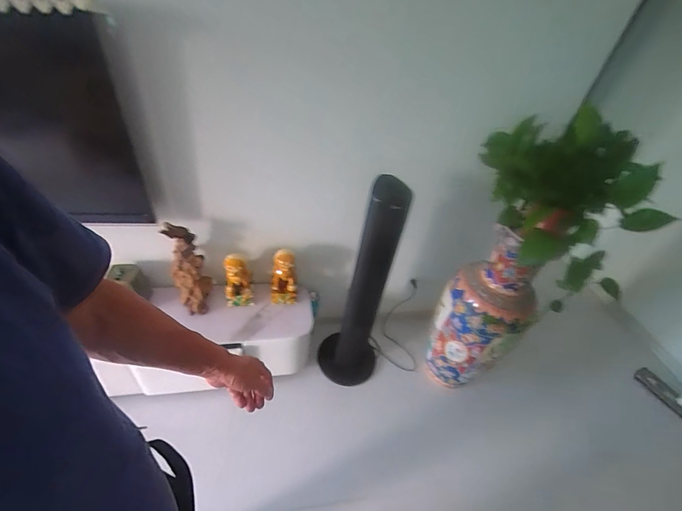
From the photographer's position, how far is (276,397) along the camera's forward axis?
1.484 m

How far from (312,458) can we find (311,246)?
865 millimetres

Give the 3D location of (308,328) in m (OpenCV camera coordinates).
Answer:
(-0.140, 0.310, 1.401)

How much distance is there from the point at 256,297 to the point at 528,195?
110.0 cm

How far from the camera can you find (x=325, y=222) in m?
1.254

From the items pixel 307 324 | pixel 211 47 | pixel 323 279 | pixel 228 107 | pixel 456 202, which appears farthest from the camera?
pixel 323 279

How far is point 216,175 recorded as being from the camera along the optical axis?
1.113 metres

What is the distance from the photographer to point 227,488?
120.1 cm

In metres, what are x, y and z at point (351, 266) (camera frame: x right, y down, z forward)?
(0.044, 0.049, 1.463)

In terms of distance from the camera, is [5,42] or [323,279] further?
[323,279]

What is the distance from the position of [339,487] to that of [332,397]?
0.357m

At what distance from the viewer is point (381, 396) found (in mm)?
1587

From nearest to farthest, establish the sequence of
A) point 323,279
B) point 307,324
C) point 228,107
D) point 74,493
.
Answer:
point 74,493, point 228,107, point 307,324, point 323,279

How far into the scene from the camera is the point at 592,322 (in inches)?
87.57

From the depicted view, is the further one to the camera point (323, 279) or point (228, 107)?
point (323, 279)

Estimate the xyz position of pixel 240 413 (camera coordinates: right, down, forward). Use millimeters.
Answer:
(-426, 666, 1397)

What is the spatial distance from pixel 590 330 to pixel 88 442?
2.719m

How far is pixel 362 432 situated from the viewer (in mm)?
1456

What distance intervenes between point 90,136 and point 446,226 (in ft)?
4.136

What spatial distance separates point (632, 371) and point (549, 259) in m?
1.502

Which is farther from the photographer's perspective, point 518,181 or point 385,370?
point 385,370

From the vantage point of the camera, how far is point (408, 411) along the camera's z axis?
1539 millimetres

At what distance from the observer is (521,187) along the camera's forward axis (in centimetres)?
97.3
